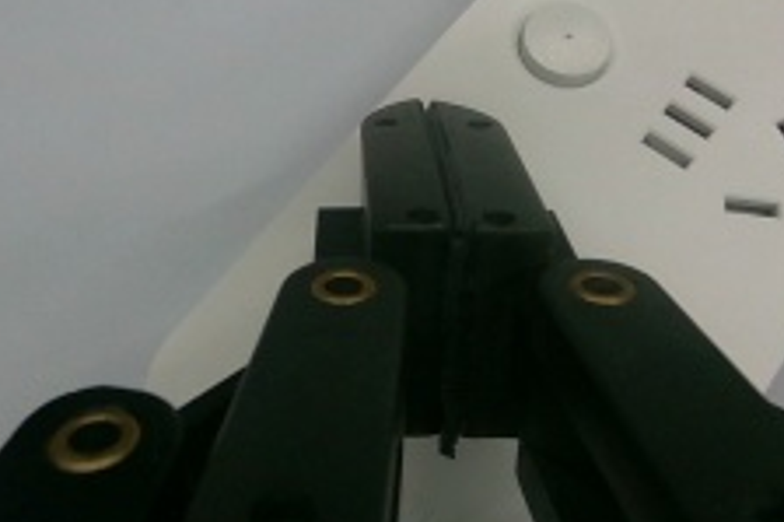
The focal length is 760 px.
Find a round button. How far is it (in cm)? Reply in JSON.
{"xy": [565, 43], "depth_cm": 12.5}
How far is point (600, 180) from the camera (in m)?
0.116
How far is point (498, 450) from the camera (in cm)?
9.3
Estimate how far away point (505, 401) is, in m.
0.086
